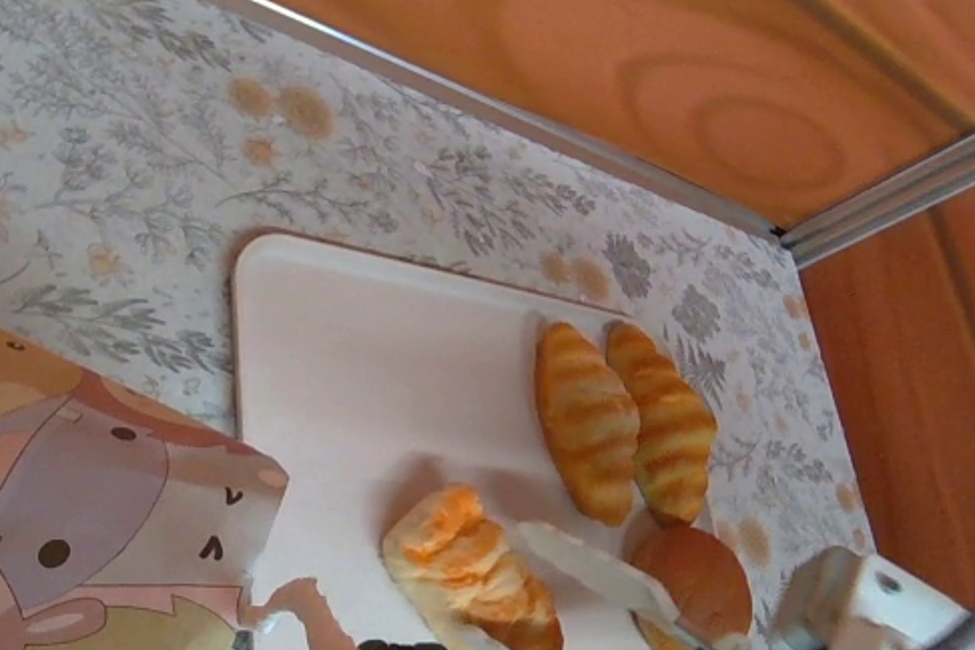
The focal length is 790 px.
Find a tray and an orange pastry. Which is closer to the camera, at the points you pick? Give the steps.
Tray: pixel (386, 370), depth ~ 47.2 cm
Orange pastry: pixel (679, 426), depth ~ 54.7 cm
Comparison: 47.2 < 54.7
Answer: tray
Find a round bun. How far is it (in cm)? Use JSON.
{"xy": [701, 572], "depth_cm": 50.5}
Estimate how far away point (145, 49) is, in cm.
45.4
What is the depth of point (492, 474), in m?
0.49
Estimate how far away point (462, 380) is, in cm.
50.6
